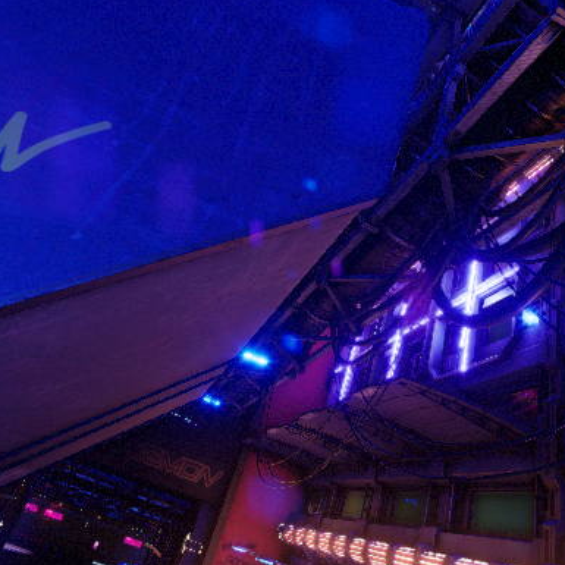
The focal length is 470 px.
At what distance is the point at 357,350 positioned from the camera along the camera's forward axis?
2767 cm

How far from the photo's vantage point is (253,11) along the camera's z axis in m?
4.27

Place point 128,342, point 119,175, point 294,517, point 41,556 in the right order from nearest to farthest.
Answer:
point 119,175
point 128,342
point 294,517
point 41,556

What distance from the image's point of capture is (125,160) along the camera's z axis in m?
3.28

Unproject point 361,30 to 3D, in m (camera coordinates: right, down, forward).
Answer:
(0.82, -2.62, 4.65)

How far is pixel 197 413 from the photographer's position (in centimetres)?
3102

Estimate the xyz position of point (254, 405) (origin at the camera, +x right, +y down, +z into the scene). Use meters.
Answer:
(-1.77, 8.07, 31.98)

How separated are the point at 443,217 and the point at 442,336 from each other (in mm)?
12139

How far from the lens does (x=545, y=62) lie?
5.88 meters

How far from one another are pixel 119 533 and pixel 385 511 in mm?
63433

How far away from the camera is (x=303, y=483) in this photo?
28.6 meters

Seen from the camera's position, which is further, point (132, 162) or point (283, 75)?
point (283, 75)

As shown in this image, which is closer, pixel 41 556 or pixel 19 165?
pixel 19 165

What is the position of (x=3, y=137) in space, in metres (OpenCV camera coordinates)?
(-1.81, -0.96, 3.09)

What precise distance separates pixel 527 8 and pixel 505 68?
2.69 meters

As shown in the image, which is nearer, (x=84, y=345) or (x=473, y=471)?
(x=84, y=345)

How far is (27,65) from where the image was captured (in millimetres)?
3342

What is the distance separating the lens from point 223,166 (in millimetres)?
3508

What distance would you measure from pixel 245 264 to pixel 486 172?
526 cm

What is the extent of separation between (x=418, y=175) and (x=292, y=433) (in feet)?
55.3

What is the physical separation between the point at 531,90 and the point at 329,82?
3.68 m

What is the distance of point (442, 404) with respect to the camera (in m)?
12.4

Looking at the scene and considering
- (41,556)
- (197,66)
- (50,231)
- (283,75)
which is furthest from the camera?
(41,556)
